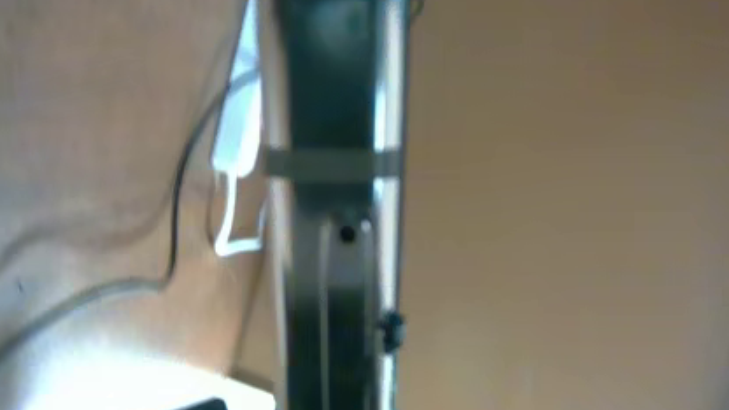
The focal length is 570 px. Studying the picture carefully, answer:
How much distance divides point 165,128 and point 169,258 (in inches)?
4.86

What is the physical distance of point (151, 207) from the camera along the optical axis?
0.388 meters

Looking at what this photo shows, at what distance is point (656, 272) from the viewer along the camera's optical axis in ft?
2.856

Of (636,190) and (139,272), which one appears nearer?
(139,272)

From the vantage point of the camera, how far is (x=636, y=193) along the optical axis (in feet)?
2.814

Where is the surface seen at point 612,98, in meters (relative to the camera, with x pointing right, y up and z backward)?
(0.363, 0.155, -0.846)

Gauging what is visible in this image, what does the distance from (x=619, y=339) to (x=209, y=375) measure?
62.2 centimetres

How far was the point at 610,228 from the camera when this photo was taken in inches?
34.07

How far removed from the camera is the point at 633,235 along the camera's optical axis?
86.5 cm

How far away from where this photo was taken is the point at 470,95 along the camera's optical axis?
858mm

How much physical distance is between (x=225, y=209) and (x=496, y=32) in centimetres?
50.4

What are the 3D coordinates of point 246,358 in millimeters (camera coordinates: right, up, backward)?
(-192, -249, -908)

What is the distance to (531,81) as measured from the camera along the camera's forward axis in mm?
850

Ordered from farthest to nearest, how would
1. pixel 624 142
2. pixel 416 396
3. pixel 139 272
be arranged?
1. pixel 416 396
2. pixel 624 142
3. pixel 139 272

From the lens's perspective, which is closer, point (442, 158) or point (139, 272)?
point (139, 272)

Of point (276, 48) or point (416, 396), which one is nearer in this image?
point (276, 48)

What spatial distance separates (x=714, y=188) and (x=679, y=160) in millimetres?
69

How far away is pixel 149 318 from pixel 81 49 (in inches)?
9.78

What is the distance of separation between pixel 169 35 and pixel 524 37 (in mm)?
629

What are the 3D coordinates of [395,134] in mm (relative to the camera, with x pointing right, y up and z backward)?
(3, 6, -53)

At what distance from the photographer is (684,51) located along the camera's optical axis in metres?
0.835

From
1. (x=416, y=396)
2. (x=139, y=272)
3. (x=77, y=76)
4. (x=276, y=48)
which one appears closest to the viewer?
(x=276, y=48)

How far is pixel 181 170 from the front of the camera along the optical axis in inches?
16.76
